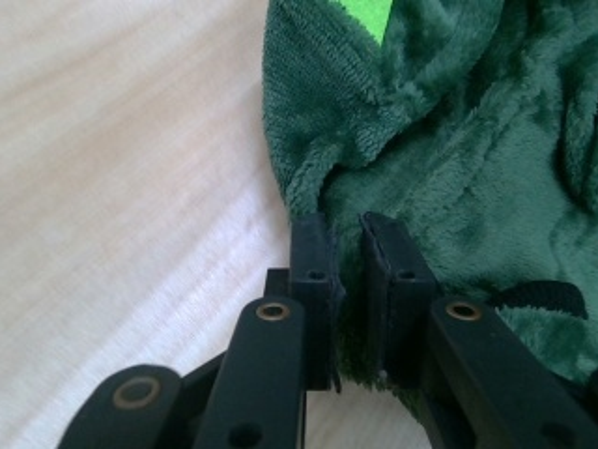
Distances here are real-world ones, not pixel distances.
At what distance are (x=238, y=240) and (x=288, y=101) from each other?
58 mm

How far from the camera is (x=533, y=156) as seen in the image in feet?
0.39

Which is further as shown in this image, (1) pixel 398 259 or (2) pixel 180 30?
(2) pixel 180 30

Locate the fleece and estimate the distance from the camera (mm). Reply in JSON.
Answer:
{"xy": [484, 176], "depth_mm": 110}

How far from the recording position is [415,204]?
0.10 m

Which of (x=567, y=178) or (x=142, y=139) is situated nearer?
(x=567, y=178)

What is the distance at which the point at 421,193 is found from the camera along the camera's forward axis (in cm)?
10.0

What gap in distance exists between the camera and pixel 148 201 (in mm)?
143

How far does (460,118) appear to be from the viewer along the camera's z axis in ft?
0.38

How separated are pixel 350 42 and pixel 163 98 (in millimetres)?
87

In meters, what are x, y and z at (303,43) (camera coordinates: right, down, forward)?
(0.001, -0.045, 0.100)

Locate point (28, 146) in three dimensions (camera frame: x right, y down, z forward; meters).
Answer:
(-0.096, -0.028, 0.143)

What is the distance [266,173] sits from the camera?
0.498 feet

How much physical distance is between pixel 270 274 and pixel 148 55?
0.388 feet

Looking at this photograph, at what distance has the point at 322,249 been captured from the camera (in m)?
0.08

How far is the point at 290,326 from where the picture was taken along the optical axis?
6.8 cm

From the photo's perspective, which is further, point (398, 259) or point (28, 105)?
point (28, 105)

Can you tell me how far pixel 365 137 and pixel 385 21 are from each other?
0.03 metres
